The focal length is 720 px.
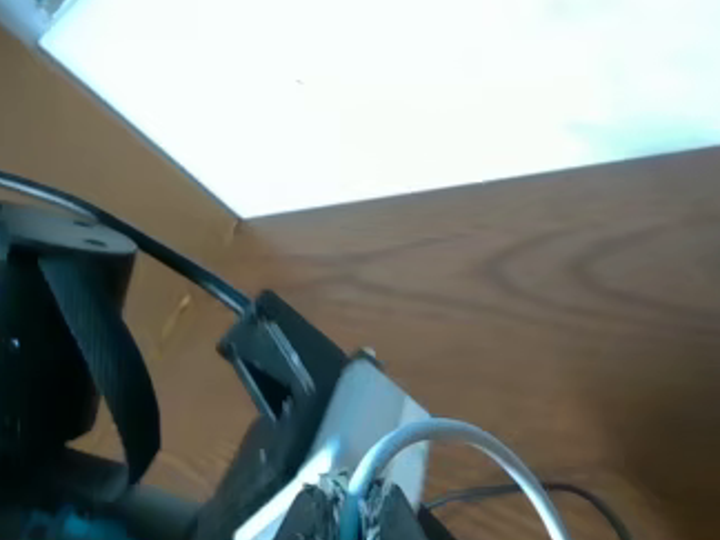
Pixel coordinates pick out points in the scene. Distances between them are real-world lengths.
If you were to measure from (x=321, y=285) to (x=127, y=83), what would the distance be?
34.9cm

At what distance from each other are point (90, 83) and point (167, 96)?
0.140m

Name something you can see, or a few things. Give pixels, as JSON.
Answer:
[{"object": "white cable", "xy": [530, 481]}]

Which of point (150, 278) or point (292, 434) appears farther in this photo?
point (150, 278)

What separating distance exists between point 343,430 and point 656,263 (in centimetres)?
38.7

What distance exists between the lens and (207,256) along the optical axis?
1.014 meters

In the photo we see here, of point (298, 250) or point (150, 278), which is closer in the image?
point (298, 250)

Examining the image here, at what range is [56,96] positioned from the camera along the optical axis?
892 millimetres

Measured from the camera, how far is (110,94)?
0.907m

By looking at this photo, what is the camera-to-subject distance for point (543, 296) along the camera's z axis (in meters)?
0.541

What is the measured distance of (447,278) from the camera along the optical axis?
630mm

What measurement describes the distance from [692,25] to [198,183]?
0.702 meters

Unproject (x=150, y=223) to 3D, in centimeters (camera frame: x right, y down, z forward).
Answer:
(-28.3, -6.2, 96.1)

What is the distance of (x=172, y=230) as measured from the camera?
981mm

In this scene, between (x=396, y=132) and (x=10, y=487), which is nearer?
(x=10, y=487)

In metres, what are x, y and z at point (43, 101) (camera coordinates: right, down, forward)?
(-0.393, -0.209, 0.883)

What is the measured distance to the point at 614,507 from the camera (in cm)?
40.0

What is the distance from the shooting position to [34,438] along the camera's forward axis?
0.637 feet
